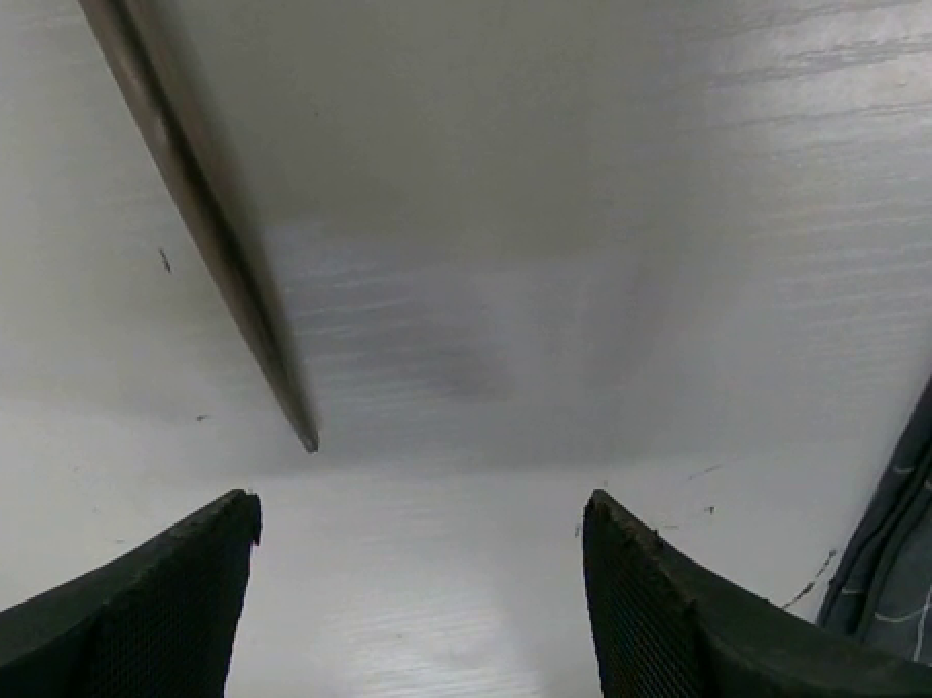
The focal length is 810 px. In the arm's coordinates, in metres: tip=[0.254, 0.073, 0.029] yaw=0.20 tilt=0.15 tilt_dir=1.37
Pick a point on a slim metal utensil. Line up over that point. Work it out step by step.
Slim metal utensil: at (189, 161)
Going straight down, the gripper lands at: (410, 423)
Offset right in the picture ≈ -0.032 m
Offset up in the picture ≈ 0.060 m
Picture right, in the arm's axes = (cos(yaw), sin(yaw)) = (cos(0.20), sin(0.20)) = (0.980, 0.199)
Picture up, in the arm's axes = (-sin(yaw), cos(yaw)) = (-0.199, 0.980)
Move = offset right × picture right + offset up × picture up = -0.032 × (0.980, 0.199) + 0.060 × (-0.199, 0.980) = (-0.043, 0.052) m
Goal = tip + move = (0.254, 0.073) + (-0.043, 0.052) = (0.211, 0.125) m
Distance to move = √((-0.043)² + 0.052²) = 0.067 m
Lined up before moving (within 0.02 m)? 0.067 ≥ 0.02, so no
